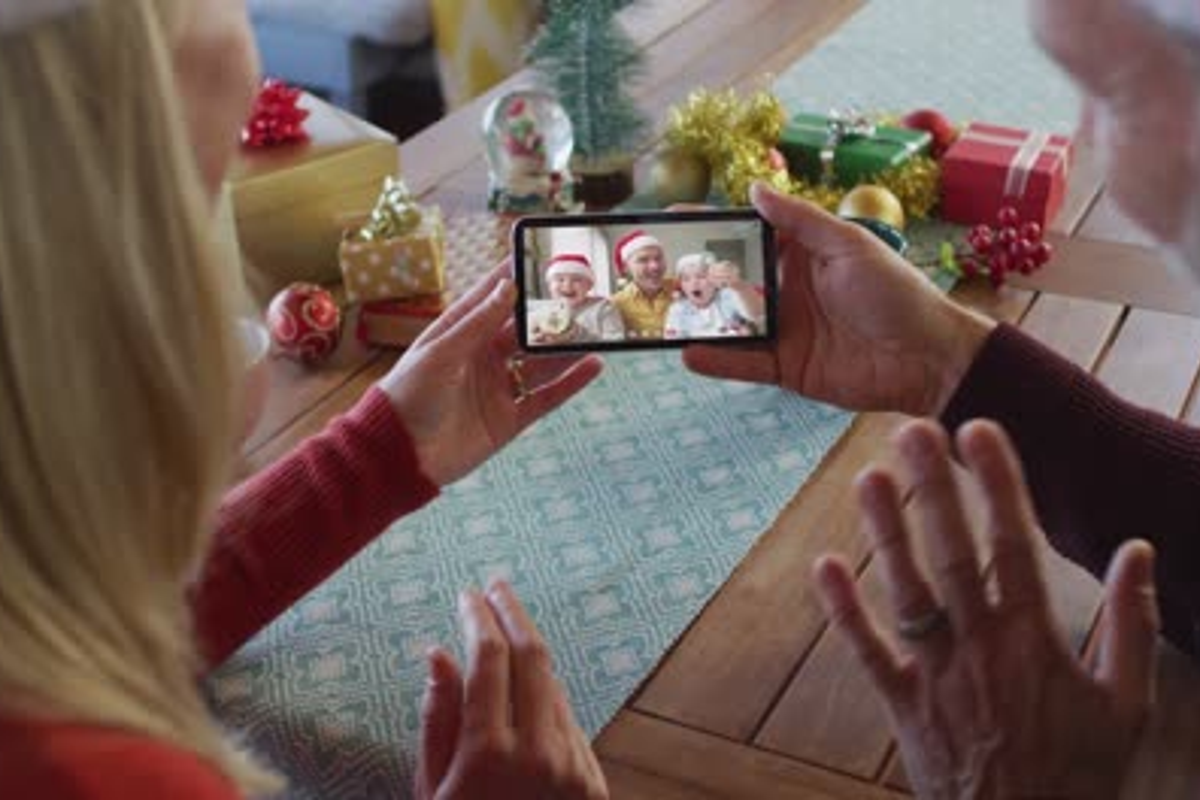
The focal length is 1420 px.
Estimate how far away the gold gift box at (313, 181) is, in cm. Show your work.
Edge pixels: (355, 116), (256, 293)
Actual size: about 17.7 cm
Size in the image = sqrt((355 - 256)^2 + (293 - 116)^2) = 203 px
Depth = focal length * actual size / size in the image = 1420 * 17.7 / 203 = 123.8 cm
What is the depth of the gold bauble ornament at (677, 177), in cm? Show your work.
Edge pixels: (645, 176), (710, 176)
Actual size: about 6.1 cm
Size in the image = 710 - 645 = 65 px
Depth = focal length * actual size / size in the image = 1420 * 6.1 / 65 = 133.3 cm
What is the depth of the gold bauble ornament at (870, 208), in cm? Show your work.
Edge pixels: (838, 202), (905, 216)
Actual size: about 6.1 cm
Size in the image = sqrt((905 - 838)^2 + (216 - 202)^2) = 68 px
Depth = focal length * actual size / size in the image = 1420 * 6.1 / 68 = 127.4 cm
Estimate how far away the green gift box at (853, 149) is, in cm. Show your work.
Edge pixels: (781, 131), (926, 152)
Actual size: about 14.0 cm
Size in the image = sqrt((926 - 781)^2 + (152 - 131)^2) = 147 px
Depth = focal length * actual size / size in the image = 1420 * 14.0 / 147 = 135.2 cm
